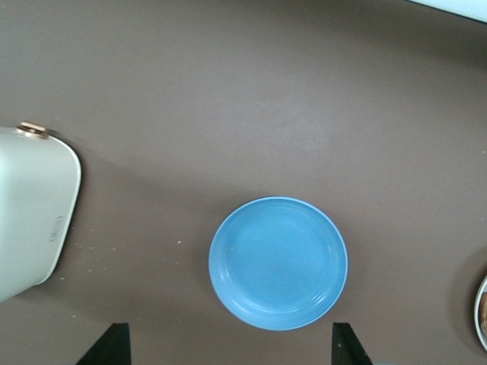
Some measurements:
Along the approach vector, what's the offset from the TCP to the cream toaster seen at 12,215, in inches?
8.8in along the approach axis.
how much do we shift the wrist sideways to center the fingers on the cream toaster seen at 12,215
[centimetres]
It's 26.3cm left.
